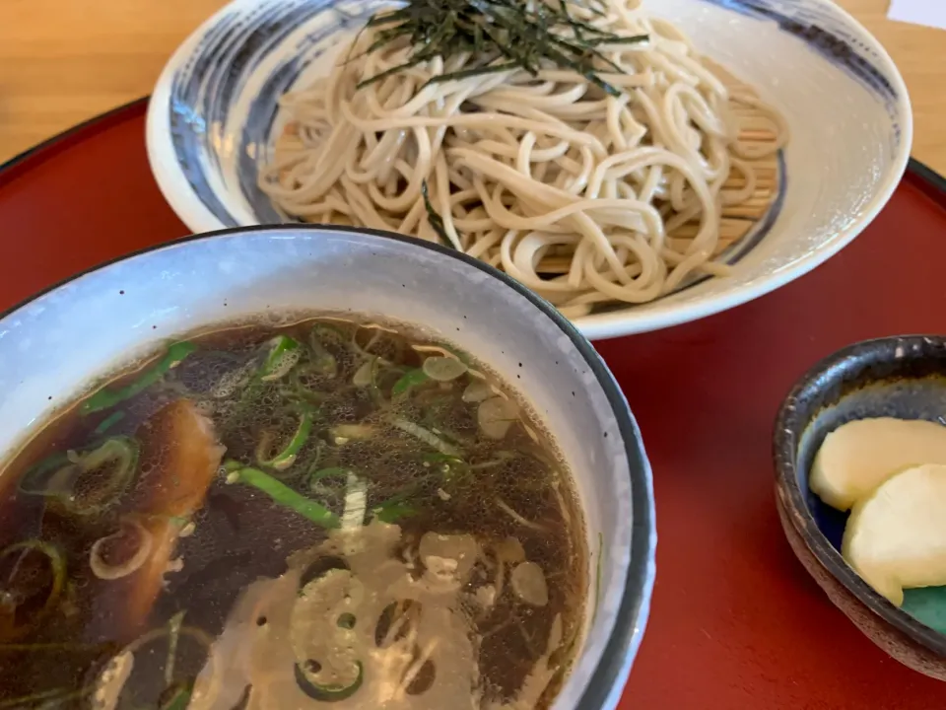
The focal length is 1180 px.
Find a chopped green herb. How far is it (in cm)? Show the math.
Position in the image: (141, 382)
Edges: (83, 413), (195, 345)
Size in pixels = sqrt((195 - 83)^2 + (413 - 345)^2) = 131 px
True size ≈ 2.8 cm
Depth = focal length * true size / size in pixels = 1180 * 2.8 / 131 = 25.2 cm
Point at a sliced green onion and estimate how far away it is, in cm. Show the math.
Position in the image: (80, 465)
Edges: (22, 492), (137, 461)
Size in pixels = sqrt((137 - 22)^2 + (492 - 461)^2) = 119 px
True size ≈ 2.4 cm
Depth = focal length * true size / size in pixels = 1180 * 2.4 / 119 = 23.8 cm
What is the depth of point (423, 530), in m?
0.23
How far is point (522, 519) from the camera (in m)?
0.23
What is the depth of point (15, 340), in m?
0.23
